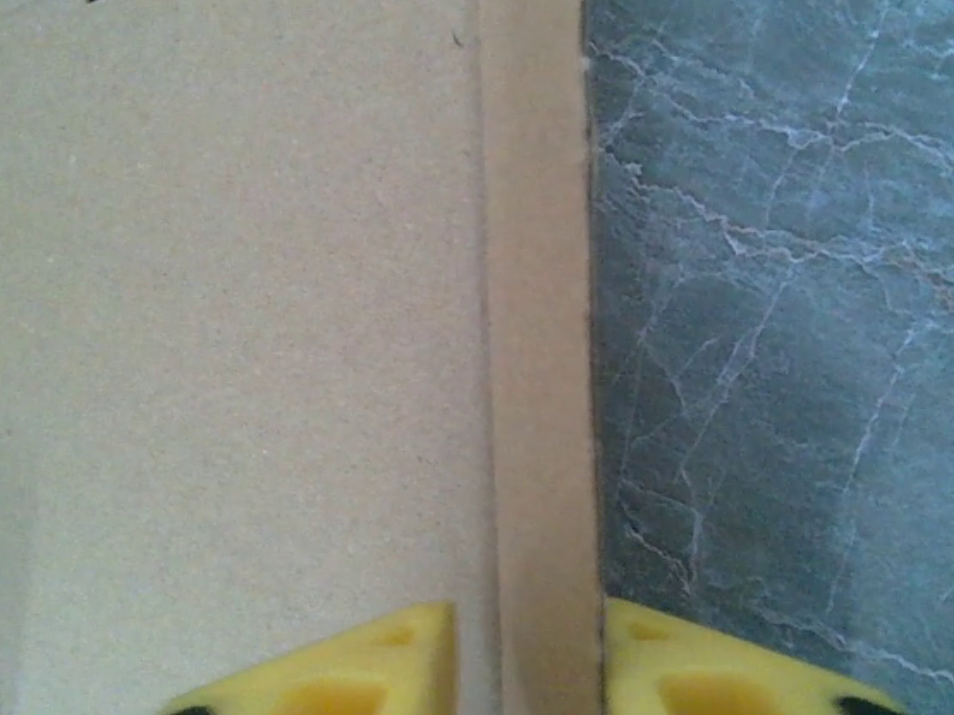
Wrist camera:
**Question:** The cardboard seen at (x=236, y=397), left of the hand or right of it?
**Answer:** left

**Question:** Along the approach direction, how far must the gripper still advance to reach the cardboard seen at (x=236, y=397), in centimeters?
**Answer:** 5.0

